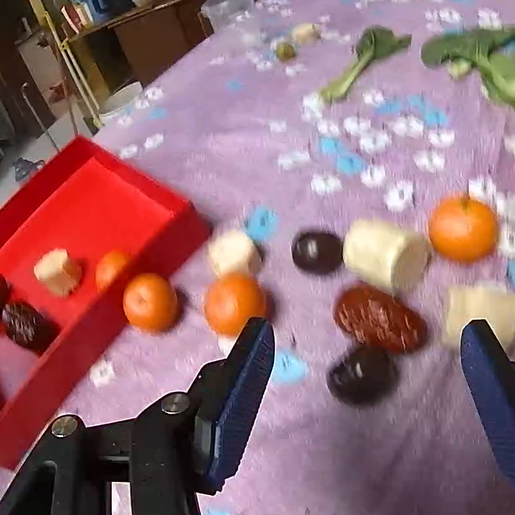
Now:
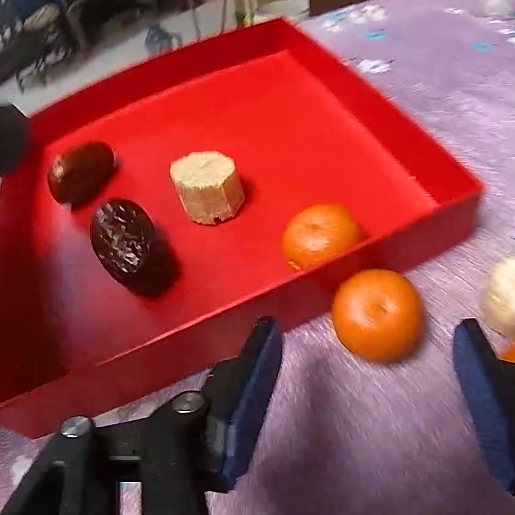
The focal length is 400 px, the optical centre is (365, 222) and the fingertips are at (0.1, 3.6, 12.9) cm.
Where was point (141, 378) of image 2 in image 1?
[52, 393]
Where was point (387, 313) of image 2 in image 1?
[145, 300]
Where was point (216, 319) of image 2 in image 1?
[69, 342]
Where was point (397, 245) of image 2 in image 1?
[152, 258]
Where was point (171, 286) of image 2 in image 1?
[55, 340]
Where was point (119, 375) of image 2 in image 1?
[38, 396]
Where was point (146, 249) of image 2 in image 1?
[33, 322]
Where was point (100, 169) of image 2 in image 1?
[0, 294]
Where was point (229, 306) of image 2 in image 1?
[70, 327]
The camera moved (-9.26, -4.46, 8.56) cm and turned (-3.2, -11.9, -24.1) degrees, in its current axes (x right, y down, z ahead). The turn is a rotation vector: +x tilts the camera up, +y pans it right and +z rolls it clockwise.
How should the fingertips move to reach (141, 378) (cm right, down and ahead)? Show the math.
Same point in image 1: (52, 393)
Lens distortion: too large to triangulate
Depth ~ 12.4 cm
Right of the camera ~ -8.4 cm
Down from the camera ~ 5.8 cm
Offset = (right, down, depth) - fingertips = (-8.4, 5.8, 12.4) - (0.1, 3.6, 12.9) = (-8.5, 2.2, -0.5) cm
Between the fingers? no
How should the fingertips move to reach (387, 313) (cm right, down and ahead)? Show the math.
Same point in image 1: (145, 300)
Lens distortion: too large to triangulate
Depth ~ 13.4 cm
Right of the camera = (x - centre x) * depth / focal length = (387 - 365) * 13.4 / 400 = 0.7 cm
Down from the camera = (y - centre y) * depth / focal length = (313 - 222) * 13.4 / 400 = 3.0 cm
Offset = (right, down, depth) - fingertips = (0.7, 3.0, 13.4) - (0.1, 3.6, 12.9) = (0.6, -0.6, 0.5) cm
Between the fingers? maybe
